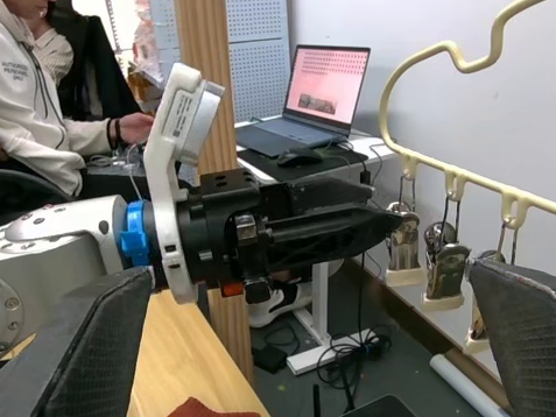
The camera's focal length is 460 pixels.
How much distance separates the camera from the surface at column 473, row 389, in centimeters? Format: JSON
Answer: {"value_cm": 120.7}
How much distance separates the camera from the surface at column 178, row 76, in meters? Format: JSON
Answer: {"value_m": 0.222}
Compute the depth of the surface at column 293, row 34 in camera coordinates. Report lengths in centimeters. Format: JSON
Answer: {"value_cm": 170.7}
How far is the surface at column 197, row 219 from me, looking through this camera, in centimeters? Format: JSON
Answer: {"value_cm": 23.0}
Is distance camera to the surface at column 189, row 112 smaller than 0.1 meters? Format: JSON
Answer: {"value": false}
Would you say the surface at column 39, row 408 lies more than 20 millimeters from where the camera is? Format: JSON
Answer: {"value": true}
